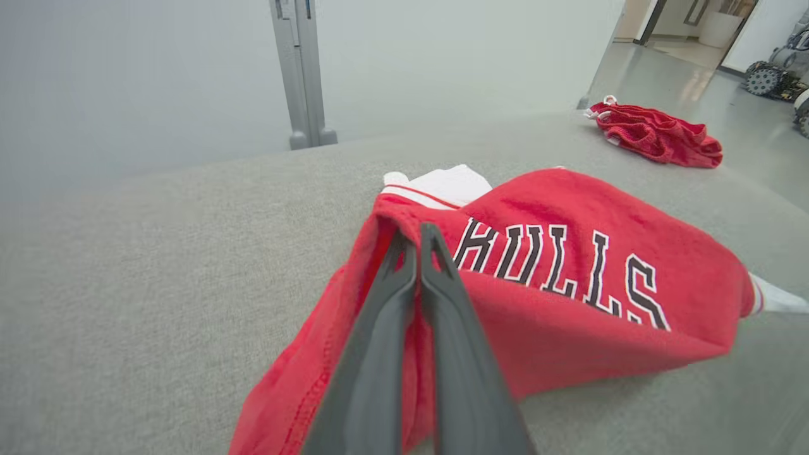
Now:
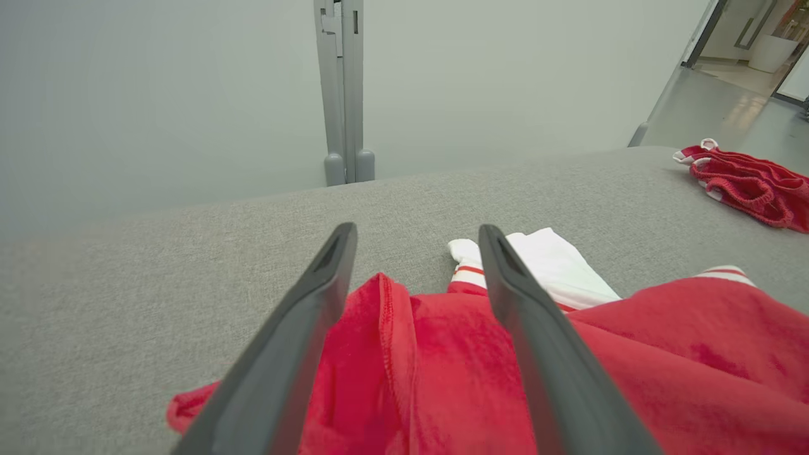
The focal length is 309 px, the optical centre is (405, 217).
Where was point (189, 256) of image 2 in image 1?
[176, 199]
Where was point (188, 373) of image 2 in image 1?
[185, 267]
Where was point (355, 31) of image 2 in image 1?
[308, 17]
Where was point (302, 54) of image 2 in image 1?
[262, 40]
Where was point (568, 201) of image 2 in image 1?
[488, 149]
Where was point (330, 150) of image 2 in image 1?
[294, 129]
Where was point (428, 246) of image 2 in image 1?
[369, 183]
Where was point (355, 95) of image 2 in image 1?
[314, 76]
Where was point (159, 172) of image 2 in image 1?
[136, 156]
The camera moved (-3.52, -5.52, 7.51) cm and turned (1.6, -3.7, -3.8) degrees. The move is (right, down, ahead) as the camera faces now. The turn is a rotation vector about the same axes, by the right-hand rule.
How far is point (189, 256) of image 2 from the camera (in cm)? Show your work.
In image 1: (176, 199)
Lens distortion: small
Corrected for the turn = (176, 199) rotated by (-1.6, 3.7, 3.8) degrees = (207, 194)
Parallax in y = 194 - 256 = -62 px
Pixels from centre = 194 - 217 = -23 px
Depth = (focal length × move down - pixels from centre × move ahead) / parallax = (309 × (-5.52) - (-23) × 7.51) / (-62) = (-1705.68 - (-172.73)) / (-62) = -1532.95 / (-62) = 24.7 cm
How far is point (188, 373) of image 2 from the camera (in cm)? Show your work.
In image 1: (185, 267)
Lens distortion: small
Corrected for the turn = (185, 267) rotated by (-1.6, 3.7, 3.8) degrees = (210, 260)
Parallax in y = 260 - 373 = -113 px
Pixels from centre = 260 - 217 = 43 px
Depth = (focal length × move down - pixels from centre × move ahead) / parallax = (309 × (-5.52) - 43 × 7.51) / (-113) = (-1705.68 - 322.93) / (-113) = -2028.61 / (-113) = 18.0 cm
